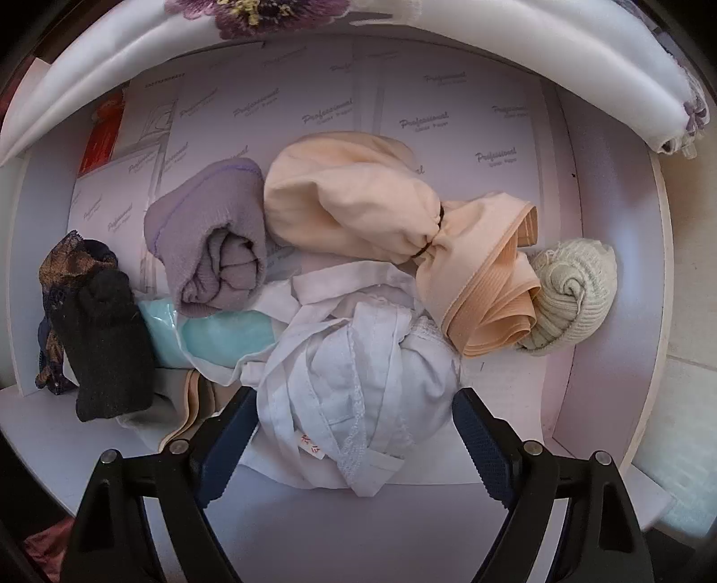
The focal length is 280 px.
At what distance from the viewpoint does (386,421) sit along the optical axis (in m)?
0.097

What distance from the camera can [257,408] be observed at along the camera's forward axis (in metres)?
0.094

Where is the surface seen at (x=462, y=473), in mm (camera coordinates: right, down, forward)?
(64, 100, 136)

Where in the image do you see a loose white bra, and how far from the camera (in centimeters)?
(358, 385), 9.2 centimeters

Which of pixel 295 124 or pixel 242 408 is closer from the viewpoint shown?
pixel 242 408

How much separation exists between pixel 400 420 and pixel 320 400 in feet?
0.105

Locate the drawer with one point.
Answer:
[628, 314]

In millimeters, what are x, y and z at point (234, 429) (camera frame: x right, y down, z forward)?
(-40, 40, 79)

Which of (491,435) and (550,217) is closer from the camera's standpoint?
(491,435)

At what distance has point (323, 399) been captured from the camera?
0.311ft

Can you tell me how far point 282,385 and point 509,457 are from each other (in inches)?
3.10

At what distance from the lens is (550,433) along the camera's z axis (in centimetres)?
14.1

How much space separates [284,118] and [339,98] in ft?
0.113

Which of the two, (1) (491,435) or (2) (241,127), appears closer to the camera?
(1) (491,435)

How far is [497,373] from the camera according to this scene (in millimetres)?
139

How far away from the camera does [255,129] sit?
0.133 metres

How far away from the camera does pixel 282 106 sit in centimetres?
13.1

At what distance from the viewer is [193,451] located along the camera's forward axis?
6.2 centimetres
